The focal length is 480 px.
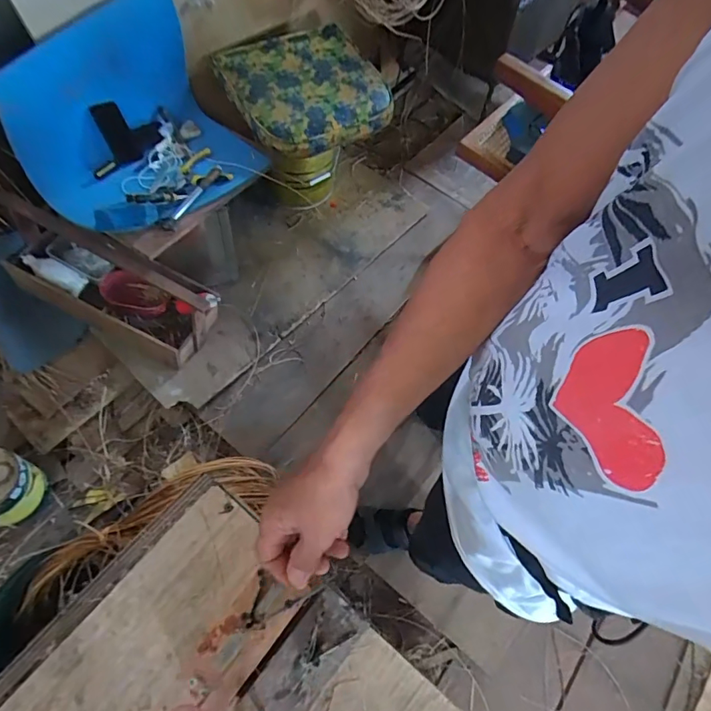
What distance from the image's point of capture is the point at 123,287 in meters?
1.469

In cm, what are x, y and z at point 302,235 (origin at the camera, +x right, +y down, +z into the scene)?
(-18.6, -41.9, 168.8)

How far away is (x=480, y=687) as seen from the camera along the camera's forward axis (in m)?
1.153

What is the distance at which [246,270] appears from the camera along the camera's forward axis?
158.9cm

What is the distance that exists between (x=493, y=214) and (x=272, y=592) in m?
0.400

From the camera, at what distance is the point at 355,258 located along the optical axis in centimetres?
163.3

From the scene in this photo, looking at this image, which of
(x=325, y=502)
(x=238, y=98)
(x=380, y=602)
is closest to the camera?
(x=325, y=502)

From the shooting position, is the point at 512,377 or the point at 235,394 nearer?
the point at 512,377

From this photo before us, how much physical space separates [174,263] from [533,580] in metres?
1.235

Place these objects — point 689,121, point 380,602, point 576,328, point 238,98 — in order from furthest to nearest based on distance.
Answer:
point 238,98, point 380,602, point 576,328, point 689,121

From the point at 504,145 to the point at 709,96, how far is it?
1.199 metres

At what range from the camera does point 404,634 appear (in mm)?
1192

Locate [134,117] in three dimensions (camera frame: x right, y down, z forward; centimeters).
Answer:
(-63.4, -68.2, 139.0)

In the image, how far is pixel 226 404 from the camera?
1.425 metres

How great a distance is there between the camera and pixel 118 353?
4.601ft

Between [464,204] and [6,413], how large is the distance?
159.3 centimetres

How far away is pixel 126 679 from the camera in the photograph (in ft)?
1.522

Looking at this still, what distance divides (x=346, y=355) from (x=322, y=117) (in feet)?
2.239

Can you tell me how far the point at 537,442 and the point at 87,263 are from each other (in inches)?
57.02

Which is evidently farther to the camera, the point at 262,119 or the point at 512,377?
the point at 262,119

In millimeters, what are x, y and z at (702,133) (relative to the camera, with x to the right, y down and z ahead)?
(144, -92, 199)

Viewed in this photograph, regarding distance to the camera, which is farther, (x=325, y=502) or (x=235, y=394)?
(x=235, y=394)

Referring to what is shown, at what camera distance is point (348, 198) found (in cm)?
172.9
